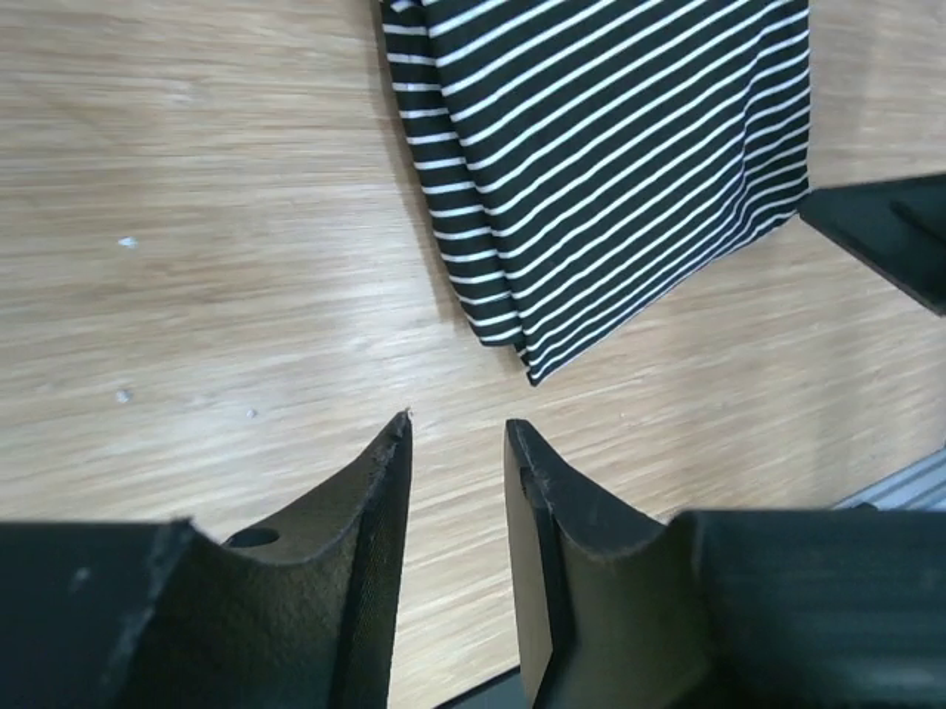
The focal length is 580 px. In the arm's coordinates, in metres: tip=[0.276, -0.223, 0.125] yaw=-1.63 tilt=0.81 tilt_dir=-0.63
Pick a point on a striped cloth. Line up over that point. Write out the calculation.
Striped cloth: pixel (602, 144)
Going straight down, the gripper lands at: (333, 350)
Offset right in the image ≈ 0.112 m
Offset up in the image ≈ 0.085 m
Image right, in the arm's axes = (cos(yaw), sin(yaw)) = (cos(-1.63), sin(-1.63)) = (-0.059, -0.998)
Image up, in the arm's axes = (-sin(yaw), cos(yaw)) = (0.998, -0.059)
Move = offset right · image right + offset up · image up = 0.112 · (-0.059, -0.998) + 0.085 · (0.998, -0.059) = (0.078, -0.117) m
Target = tip + move = (0.276, -0.223) + (0.078, -0.117) = (0.354, -0.340) m
Length of the move = √(0.078² + (-0.117)²) = 0.141 m
Lined up before the move (within 0.02 m)? 0.141 ≥ 0.02, so no
